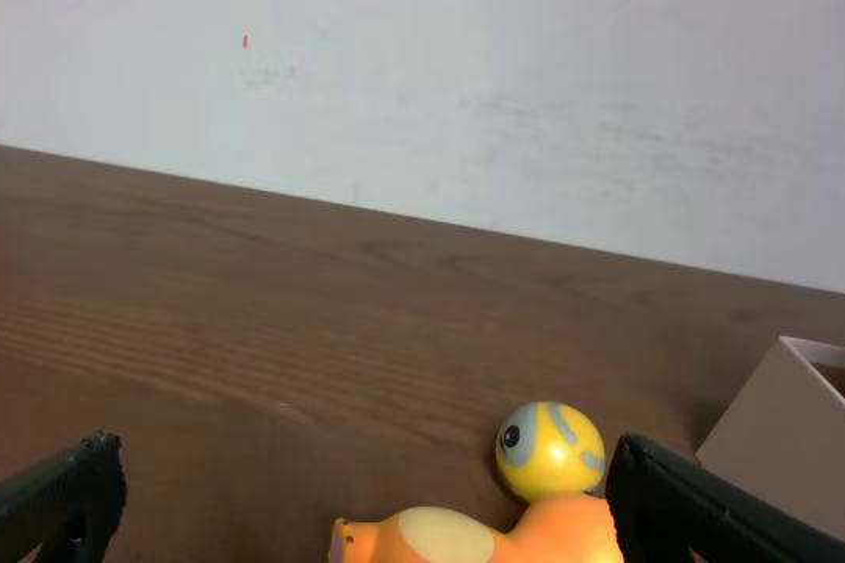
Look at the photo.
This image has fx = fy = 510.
Turning the photo upside down by flipping it top to bottom, on which side would the orange toy appear, right or left? Right.
If each half of the frame held a separate inventory, which half's inventory, right or left, would contain the orange toy? Right.
If you index the photo as a matrix with rows counted from the top, does the ball sit in a later row than the orange toy? No.
